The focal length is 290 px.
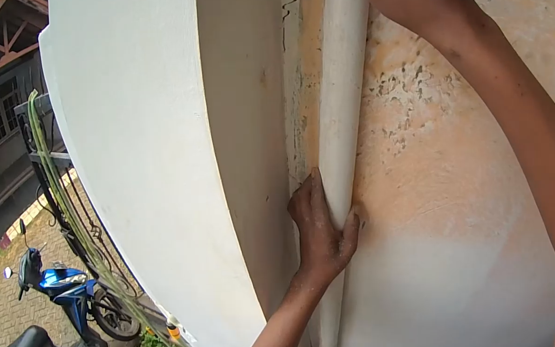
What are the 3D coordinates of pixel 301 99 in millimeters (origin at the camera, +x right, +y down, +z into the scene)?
(26, -85, 323)

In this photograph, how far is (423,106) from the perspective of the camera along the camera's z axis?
0.272 metres

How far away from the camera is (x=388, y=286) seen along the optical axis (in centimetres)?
44.4

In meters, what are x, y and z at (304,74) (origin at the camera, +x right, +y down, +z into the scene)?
(0.026, -0.110, 0.307)

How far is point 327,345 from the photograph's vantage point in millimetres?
554

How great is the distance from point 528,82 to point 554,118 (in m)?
0.029

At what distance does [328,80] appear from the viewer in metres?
0.258

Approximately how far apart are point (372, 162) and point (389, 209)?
0.075 meters

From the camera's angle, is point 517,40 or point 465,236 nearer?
point 517,40

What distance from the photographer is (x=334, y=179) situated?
31.0cm

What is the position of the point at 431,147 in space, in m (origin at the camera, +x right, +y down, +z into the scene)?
(0.172, -0.032, 0.291)

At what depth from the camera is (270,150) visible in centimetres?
32.6

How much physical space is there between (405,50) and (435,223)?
0.235 meters

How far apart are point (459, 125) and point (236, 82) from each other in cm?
23.3

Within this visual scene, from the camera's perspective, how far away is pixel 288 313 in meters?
0.339

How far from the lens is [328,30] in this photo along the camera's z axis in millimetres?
234

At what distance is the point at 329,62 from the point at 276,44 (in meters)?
0.071

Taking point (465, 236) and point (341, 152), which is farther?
point (465, 236)

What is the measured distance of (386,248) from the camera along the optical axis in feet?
1.299

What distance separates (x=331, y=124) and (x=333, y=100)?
26mm
